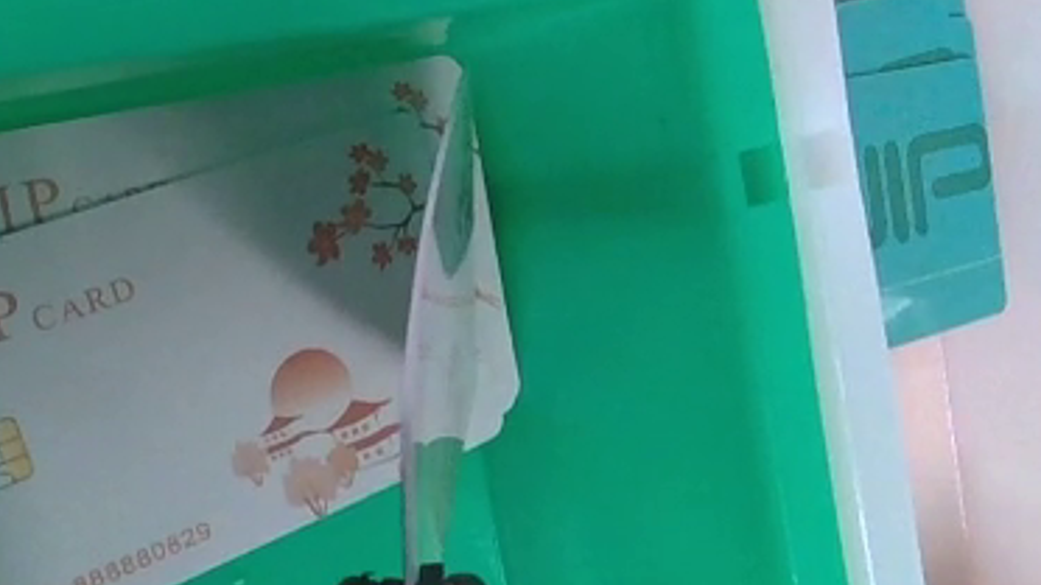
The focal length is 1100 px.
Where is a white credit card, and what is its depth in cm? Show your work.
Position in the image: (116, 398)
Endpoints: (125, 201), (242, 551)
Span in the image = √((242 − 125)² + (551 − 201)²) = 369 px
Real span ≈ 5.3 cm
Depth = focal length × real span / span in the image = 1100 × 5.3 / 369 = 15.8 cm
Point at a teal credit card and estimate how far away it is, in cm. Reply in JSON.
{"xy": [905, 40], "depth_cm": 21.8}
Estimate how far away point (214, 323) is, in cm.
15.6
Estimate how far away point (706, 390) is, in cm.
14.2
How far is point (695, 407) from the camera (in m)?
0.145
